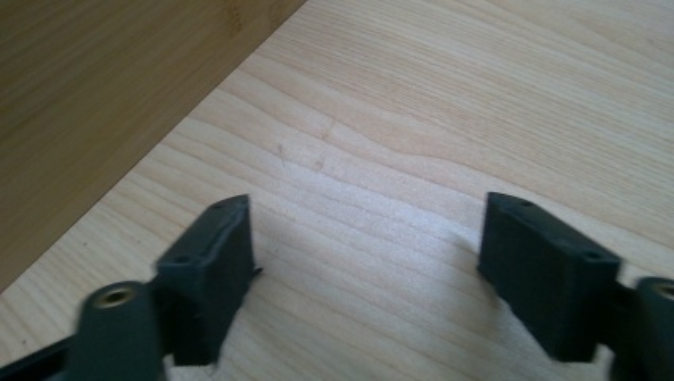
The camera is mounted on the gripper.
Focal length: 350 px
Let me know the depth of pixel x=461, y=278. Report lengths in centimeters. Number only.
10.2
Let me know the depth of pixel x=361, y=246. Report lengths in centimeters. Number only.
10.7
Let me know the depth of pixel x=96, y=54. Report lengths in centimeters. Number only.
9.5
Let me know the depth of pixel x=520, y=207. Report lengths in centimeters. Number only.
8.0
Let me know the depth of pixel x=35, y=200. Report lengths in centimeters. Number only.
9.7
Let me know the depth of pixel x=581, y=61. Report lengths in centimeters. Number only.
14.8
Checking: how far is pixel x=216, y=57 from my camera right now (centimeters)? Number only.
13.4
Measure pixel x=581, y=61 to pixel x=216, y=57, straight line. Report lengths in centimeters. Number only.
15.3
